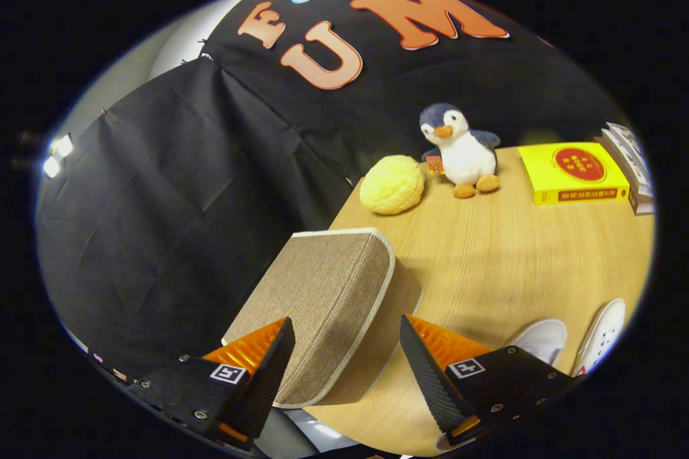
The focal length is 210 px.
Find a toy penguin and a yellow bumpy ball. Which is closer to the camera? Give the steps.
Toy penguin: at (468, 145), depth: about 37.8 cm
Yellow bumpy ball: at (393, 183), depth: about 49.6 cm
Depths: 37.8 < 49.6
Answer: toy penguin
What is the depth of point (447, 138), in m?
0.387
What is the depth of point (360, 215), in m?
0.634
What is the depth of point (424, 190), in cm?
52.8
